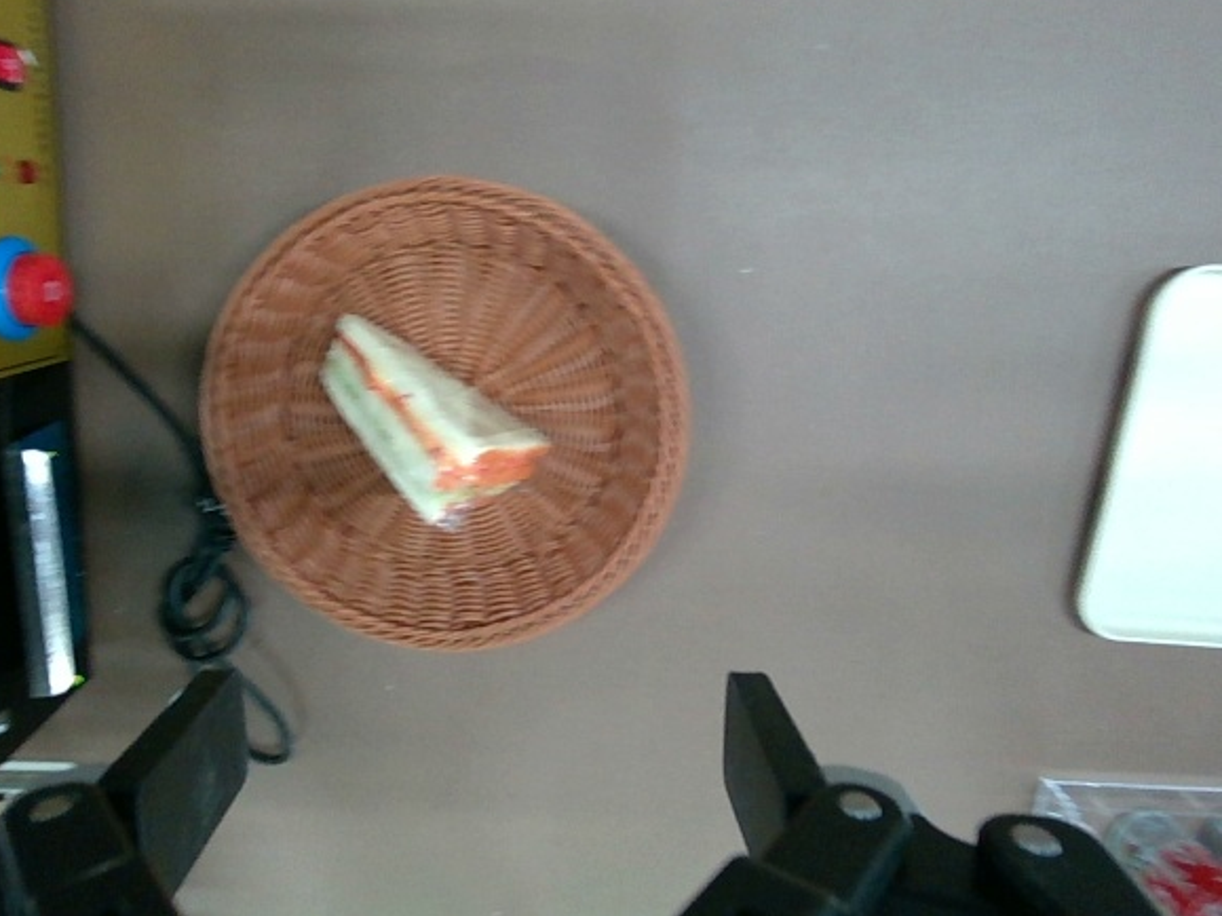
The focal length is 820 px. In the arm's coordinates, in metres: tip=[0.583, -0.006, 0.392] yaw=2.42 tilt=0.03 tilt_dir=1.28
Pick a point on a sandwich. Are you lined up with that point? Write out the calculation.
Sandwich: pixel (427, 421)
Where the gripper would land: (523, 393)
Error right in the image ≈ -0.051 m
Error up in the image ≈ -0.001 m
Image right, in the arm's axes = (cos(yaw), sin(yaw)) = (cos(2.42), sin(2.42)) = (-0.751, 0.661)
Image up, in the arm's axes = (-sin(yaw), cos(yaw)) = (-0.661, -0.751)
Move = error right · image right + error up · image up = -0.051 · (-0.751, 0.661) + (-0.001) · (-0.661, -0.751) = (0.039, -0.033) m
Goal = tip + move = (0.583, -0.006) + (0.039, -0.033) = (0.622, -0.039) m
Distance to move = √(0.039² + (-0.033)²) = 0.051 m
Lined up (within 0.02 m)? 0.051 ≥ 0.02, so no
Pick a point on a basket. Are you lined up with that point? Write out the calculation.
Basket: pixel (589, 539)
Where the gripper would land: (523, 393)
Error right in the image ≈ 0.041 m
Error up in the image ≈ -0.095 m
Image right, in the arm's axes = (cos(yaw), sin(yaw)) = (cos(2.42), sin(2.42)) = (-0.751, 0.661)
Image up, in the arm's axes = (-sin(yaw), cos(yaw)) = (-0.661, -0.751)
Move = error right · image right + error up · image up = 0.041 · (-0.751, 0.661) + (-0.095) · (-0.661, -0.751) = (0.032, 0.098) m
Goal = tip + move = (0.583, -0.006) + (0.032, 0.098) = (0.615, 0.092) m
Distance to move = √(0.032² + 0.098²) = 0.103 m
Lined up (within 0.02 m)? 0.103 ≥ 0.02, so no
